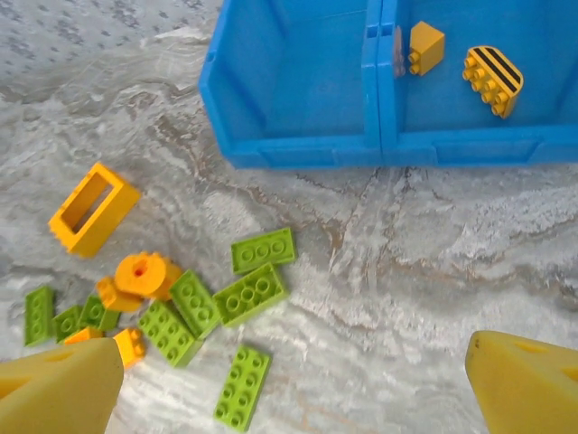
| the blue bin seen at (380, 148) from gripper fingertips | 0.229 m |
